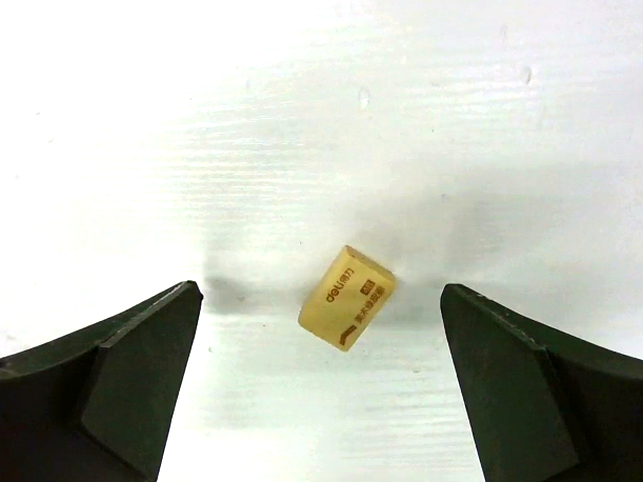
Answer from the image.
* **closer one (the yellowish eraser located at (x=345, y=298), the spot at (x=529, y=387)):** spot at (x=529, y=387)
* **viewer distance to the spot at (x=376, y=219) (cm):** 14.8
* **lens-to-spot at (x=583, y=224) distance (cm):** 14.5
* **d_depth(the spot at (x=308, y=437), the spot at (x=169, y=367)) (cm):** 5.4
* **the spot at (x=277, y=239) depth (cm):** 15.2
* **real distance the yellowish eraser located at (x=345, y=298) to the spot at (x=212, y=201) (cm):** 5.9
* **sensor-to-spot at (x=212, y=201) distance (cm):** 14.9
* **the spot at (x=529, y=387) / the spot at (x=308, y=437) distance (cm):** 11.5
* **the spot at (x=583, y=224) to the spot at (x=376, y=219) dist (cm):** 7.3
